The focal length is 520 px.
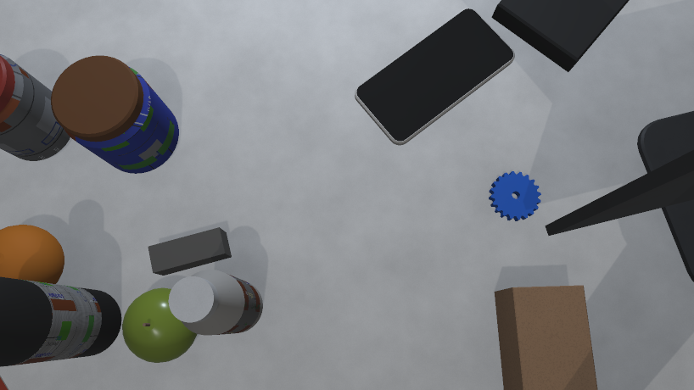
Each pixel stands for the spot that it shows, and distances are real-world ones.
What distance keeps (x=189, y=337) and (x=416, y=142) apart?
276 mm

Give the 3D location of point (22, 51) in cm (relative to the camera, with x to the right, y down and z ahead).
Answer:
(-34.1, -15.1, 54.6)

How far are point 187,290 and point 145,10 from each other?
1.156ft

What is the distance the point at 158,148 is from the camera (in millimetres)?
482

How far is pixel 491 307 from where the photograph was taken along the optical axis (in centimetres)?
47.9

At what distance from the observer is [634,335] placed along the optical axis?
472 mm

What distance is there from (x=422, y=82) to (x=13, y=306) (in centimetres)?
39.3

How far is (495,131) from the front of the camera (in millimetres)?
520

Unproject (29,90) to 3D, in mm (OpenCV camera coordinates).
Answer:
(-273, -90, 447)

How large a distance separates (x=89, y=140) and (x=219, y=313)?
0.186 meters

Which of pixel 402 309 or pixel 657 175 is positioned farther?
pixel 402 309

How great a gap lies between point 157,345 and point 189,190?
154 mm

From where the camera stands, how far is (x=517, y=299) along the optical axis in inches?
16.69

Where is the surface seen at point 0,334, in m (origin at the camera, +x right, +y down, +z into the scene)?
(-0.217, 0.087, 0.324)

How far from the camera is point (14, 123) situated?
1.452 ft

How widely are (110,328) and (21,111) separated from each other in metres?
0.202

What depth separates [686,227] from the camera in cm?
48.5

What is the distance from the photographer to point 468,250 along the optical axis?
491mm

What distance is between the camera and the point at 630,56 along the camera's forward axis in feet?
1.764
